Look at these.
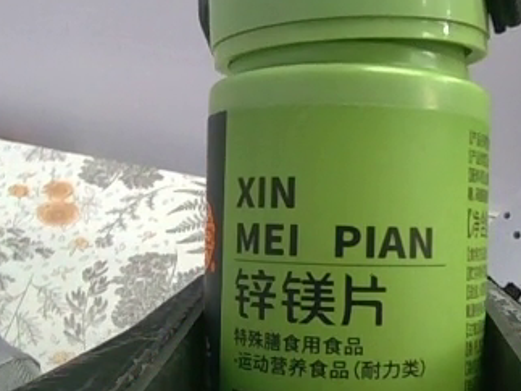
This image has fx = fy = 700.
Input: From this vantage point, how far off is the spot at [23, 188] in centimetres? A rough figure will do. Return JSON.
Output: {"answer_cm": 77}
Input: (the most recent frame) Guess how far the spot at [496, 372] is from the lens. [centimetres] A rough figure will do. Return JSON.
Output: {"answer_cm": 11}
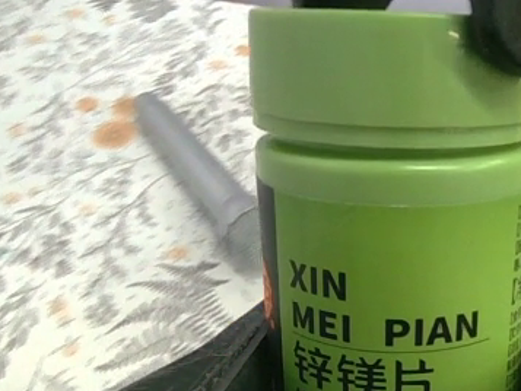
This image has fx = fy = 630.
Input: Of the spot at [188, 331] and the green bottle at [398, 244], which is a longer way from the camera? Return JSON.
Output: {"answer": "spot at [188, 331]"}
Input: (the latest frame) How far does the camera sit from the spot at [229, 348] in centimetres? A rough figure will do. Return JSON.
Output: {"answer_cm": 11}
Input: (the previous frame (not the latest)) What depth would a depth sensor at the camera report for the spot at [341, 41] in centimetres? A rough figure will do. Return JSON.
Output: {"answer_cm": 10}
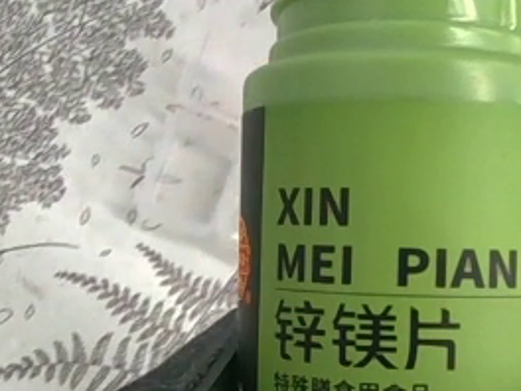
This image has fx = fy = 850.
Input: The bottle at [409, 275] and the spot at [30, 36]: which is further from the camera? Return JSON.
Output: {"answer": "spot at [30, 36]"}
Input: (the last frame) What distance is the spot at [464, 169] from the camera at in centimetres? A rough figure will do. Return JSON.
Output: {"answer_cm": 10}
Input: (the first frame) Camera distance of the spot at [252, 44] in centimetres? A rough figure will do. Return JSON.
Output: {"answer_cm": 11}
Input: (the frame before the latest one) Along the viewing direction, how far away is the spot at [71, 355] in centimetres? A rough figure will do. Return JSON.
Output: {"answer_cm": 49}
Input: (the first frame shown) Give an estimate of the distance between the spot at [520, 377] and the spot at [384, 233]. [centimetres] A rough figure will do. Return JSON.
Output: {"answer_cm": 3}
